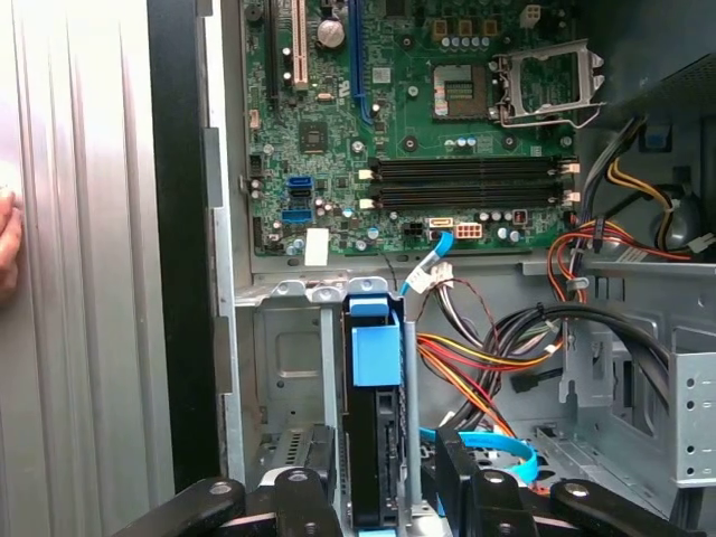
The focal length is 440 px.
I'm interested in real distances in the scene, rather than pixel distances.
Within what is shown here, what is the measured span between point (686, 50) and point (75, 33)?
40.9 cm

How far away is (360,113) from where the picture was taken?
32.4 cm

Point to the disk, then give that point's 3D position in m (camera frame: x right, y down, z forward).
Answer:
(375, 408), at (0.008, 0.060, 0.199)

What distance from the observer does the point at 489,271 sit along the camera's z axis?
345 millimetres

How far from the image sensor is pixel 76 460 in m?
0.349

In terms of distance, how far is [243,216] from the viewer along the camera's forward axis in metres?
0.316

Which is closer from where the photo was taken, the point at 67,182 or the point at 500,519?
the point at 500,519

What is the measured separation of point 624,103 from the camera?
288 mm

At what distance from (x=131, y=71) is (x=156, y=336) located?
8.12 inches

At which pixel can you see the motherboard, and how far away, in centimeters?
(369, 134), 32.5 centimeters

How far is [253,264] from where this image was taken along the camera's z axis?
331 millimetres

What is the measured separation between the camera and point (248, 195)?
322 mm

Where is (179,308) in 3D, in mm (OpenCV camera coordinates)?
(-70, 13, 172)

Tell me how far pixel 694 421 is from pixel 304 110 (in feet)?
0.963

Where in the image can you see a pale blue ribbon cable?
(527, 460)

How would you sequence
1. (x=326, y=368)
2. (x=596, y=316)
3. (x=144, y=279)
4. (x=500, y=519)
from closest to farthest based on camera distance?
(x=500, y=519) < (x=326, y=368) < (x=596, y=316) < (x=144, y=279)

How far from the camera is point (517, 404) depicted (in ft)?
1.162

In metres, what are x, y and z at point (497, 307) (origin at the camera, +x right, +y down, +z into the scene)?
(0.109, 0.026, 0.348)

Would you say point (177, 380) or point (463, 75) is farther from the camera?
point (463, 75)

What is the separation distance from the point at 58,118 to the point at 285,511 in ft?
1.204
